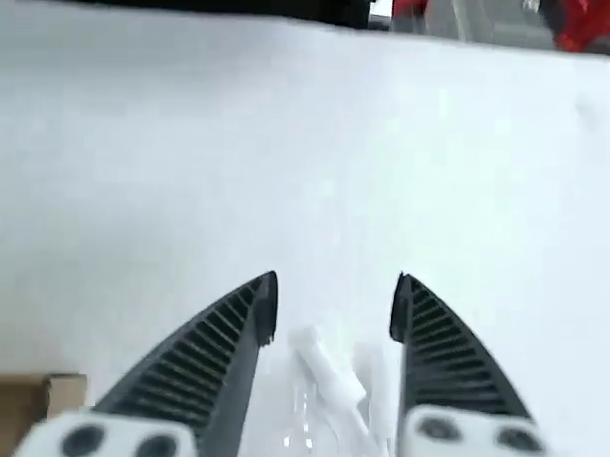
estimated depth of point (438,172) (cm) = 34.8
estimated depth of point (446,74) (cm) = 40.0
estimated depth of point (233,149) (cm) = 33.7
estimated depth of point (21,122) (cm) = 33.0
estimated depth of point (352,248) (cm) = 31.0
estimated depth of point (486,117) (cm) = 38.0
